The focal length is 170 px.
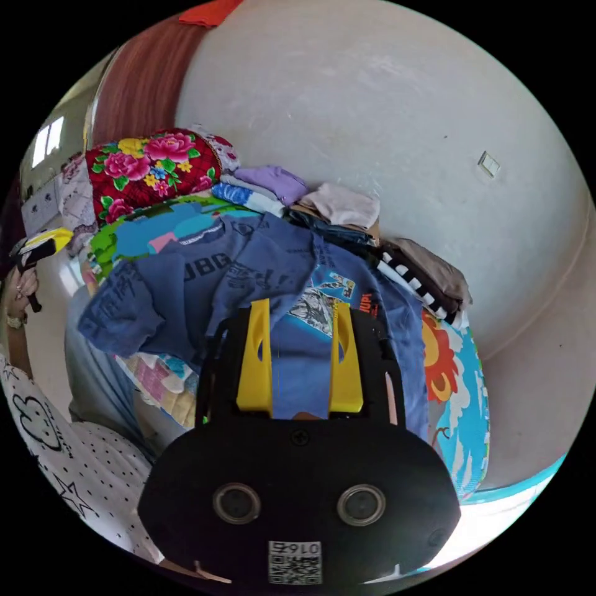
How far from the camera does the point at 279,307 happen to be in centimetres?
31.2

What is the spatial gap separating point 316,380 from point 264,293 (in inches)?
7.24

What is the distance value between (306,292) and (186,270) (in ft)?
0.852

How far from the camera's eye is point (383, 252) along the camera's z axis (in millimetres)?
512

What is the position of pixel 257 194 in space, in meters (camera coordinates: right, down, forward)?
(-0.154, -0.415, 0.575)

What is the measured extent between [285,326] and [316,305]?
0.276 ft

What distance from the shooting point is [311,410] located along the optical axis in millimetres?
217

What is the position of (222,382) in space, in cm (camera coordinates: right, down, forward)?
(-3.2, 3.3, 6.5)

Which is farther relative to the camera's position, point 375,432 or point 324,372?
point 324,372

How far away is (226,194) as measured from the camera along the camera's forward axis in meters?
0.584

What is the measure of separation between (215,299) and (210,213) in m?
0.421

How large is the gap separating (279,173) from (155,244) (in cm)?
62.3

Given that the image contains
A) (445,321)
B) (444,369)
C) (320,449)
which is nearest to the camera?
(320,449)

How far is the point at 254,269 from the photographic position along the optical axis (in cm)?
37.0

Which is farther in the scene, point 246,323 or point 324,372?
point 324,372

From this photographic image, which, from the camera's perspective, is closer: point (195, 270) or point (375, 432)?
point (375, 432)

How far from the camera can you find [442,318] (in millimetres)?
427

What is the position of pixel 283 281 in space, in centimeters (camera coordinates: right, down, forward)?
(-3.2, -4.8, 37.3)

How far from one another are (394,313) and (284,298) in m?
0.276

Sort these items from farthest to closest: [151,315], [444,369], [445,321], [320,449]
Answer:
1. [445,321]
2. [444,369]
3. [151,315]
4. [320,449]

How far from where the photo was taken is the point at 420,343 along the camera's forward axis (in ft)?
1.144

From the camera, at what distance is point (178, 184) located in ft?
1.667

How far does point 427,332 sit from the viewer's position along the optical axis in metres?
0.400
